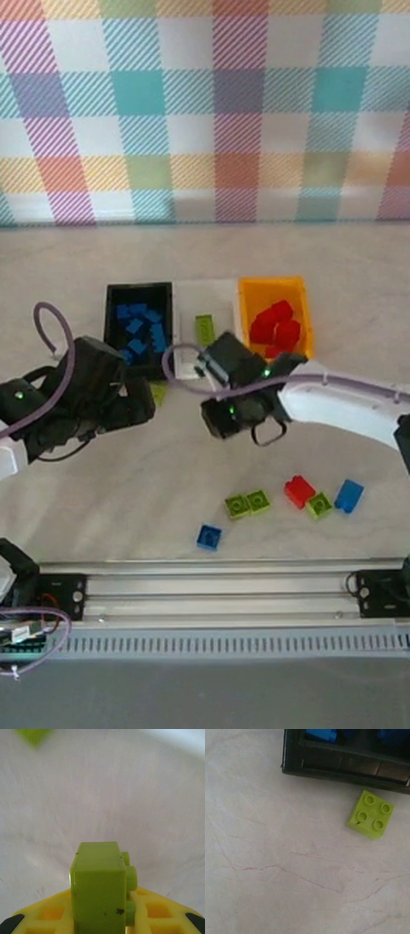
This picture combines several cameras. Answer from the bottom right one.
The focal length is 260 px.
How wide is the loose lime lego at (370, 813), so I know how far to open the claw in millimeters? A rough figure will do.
33 millimetres
